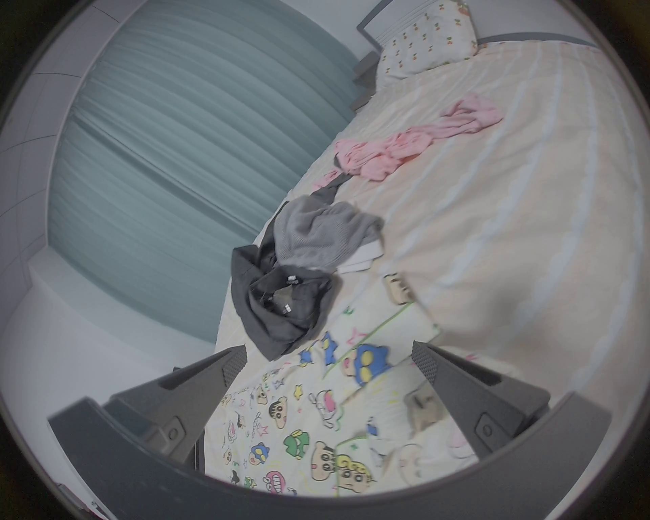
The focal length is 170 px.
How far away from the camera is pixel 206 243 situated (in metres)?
1.377

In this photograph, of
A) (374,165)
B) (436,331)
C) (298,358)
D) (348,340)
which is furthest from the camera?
(374,165)

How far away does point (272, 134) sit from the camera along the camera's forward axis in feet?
3.637

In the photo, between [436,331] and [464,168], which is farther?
[464,168]

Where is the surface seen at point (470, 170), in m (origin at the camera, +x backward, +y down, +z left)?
(-0.180, -0.124, -0.199)

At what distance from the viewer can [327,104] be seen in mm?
1098

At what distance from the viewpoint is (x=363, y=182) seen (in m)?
0.395

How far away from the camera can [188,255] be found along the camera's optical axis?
54.17 inches

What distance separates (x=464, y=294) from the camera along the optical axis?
130 millimetres

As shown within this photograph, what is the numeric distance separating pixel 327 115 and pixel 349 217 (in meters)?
1.389

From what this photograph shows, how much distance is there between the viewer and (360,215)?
274mm

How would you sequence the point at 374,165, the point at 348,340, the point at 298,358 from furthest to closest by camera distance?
the point at 374,165, the point at 298,358, the point at 348,340

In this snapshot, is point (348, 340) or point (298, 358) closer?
point (348, 340)

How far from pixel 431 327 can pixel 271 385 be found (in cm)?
28.9

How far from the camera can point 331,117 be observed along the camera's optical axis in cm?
115.9

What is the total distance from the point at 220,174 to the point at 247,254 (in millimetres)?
1146

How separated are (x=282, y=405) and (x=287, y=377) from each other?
4.7 cm

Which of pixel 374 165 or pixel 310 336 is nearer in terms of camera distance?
pixel 310 336

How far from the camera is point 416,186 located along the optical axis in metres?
0.253

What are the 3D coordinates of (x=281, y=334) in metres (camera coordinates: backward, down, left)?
(-0.261, 0.116, 0.068)

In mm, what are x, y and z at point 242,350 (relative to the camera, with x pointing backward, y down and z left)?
(-87, 51, 46)

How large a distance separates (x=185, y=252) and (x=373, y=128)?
5.645 ft

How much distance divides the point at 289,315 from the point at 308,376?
0.093 metres
